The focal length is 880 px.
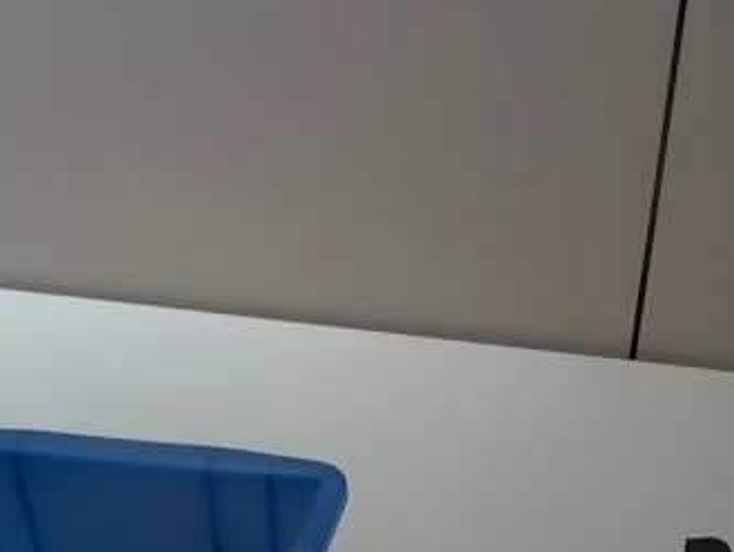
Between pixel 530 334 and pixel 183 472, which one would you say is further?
pixel 530 334

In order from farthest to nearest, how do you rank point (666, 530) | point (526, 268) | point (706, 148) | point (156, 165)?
point (156, 165)
point (526, 268)
point (706, 148)
point (666, 530)

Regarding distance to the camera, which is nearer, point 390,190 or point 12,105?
point 390,190

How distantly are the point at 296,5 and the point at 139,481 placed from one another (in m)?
0.292

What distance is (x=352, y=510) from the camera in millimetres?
406

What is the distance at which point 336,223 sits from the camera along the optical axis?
1.818 feet

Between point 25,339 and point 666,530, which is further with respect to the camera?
point 25,339

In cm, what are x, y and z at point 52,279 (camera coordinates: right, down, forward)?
(-21.1, 0.4, 62.3)

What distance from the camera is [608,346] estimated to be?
1.762ft

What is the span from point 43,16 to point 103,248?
14.4cm

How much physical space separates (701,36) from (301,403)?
29.3cm

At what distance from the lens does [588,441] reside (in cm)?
45.1

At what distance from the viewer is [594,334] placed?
21.12 inches

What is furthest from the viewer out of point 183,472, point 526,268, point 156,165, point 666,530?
point 156,165

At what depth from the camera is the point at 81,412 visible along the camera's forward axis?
48.7cm

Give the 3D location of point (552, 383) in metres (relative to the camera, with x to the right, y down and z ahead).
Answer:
(0.109, 0.064, 0.505)

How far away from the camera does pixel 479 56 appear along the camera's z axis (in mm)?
492

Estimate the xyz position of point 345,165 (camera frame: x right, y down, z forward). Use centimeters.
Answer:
(-1.1, -6.5, 53.8)

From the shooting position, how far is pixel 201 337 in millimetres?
563

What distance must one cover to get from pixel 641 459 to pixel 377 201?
22.1 cm

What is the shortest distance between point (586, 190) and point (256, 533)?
284 millimetres

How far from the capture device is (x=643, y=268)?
0.516 meters

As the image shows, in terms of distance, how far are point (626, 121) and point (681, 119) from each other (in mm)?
30
